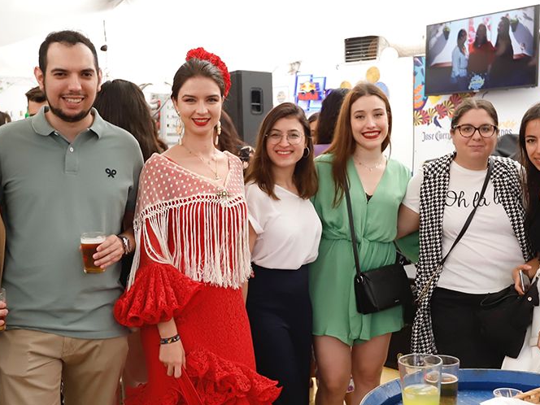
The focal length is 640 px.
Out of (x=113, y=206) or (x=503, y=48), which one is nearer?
(x=113, y=206)

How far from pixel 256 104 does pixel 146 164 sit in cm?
405

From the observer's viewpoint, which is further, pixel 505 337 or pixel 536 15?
pixel 536 15

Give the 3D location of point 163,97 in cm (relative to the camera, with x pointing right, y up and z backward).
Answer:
(-129, 128, -790)

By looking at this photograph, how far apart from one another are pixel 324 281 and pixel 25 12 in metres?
6.02

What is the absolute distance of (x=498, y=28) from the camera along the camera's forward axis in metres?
6.80

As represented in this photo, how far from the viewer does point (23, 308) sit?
6.37ft

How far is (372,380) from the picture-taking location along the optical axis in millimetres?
2625

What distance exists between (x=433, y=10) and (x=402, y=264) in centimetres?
553

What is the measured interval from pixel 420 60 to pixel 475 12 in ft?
2.87

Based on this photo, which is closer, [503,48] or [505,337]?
[505,337]

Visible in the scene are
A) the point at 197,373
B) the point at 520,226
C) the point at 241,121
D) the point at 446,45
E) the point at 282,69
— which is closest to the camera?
the point at 197,373

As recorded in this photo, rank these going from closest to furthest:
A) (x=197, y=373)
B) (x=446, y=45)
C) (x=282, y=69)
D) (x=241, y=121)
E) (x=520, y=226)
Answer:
(x=197, y=373) → (x=520, y=226) → (x=241, y=121) → (x=446, y=45) → (x=282, y=69)

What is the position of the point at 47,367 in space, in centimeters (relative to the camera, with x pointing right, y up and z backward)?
(-69, -51, -195)

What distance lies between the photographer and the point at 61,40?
2008 millimetres

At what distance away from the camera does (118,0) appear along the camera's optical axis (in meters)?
7.09

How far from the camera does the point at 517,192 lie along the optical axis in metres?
2.42

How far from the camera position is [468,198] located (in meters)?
2.44

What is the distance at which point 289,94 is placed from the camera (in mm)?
9408

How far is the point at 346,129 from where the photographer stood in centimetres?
263

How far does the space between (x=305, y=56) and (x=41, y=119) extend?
297 inches

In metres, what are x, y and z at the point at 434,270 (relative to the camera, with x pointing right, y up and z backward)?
(0.63, -0.26, -2.46)

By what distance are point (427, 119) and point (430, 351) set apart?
5.59 m
